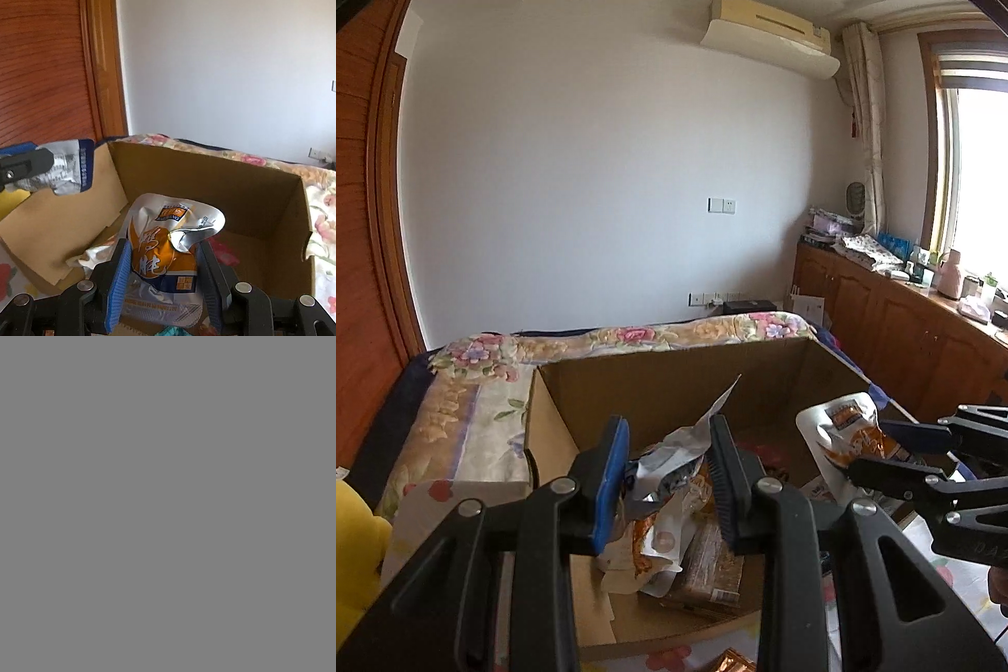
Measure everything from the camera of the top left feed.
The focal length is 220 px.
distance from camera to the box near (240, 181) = 27.9 centimetres
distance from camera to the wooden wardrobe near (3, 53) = 53.1 centimetres
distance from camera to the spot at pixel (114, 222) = 35.3 centimetres
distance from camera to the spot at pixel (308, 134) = 148.9 centimetres
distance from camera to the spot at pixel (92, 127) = 106.0 centimetres
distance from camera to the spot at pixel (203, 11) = 138.6 centimetres
